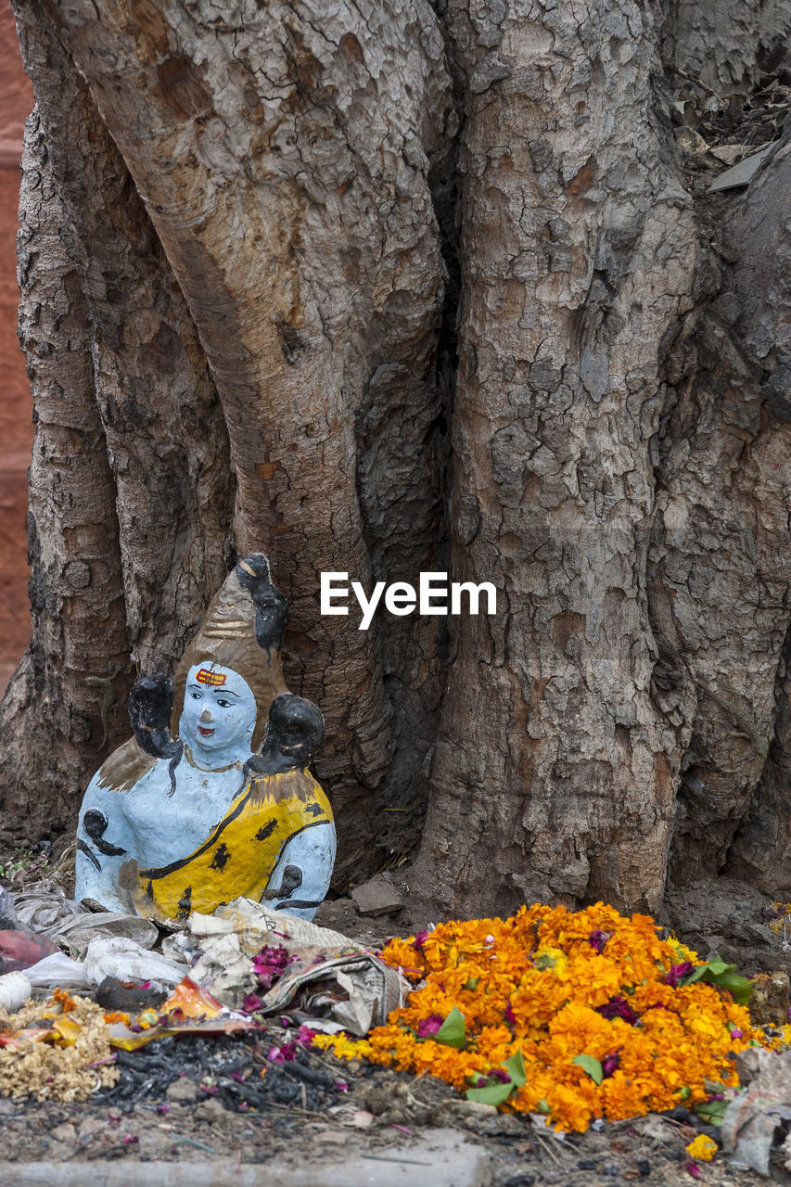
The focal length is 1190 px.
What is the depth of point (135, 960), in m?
3.029
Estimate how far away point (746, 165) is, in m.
3.701
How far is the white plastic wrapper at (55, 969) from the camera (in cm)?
304.3
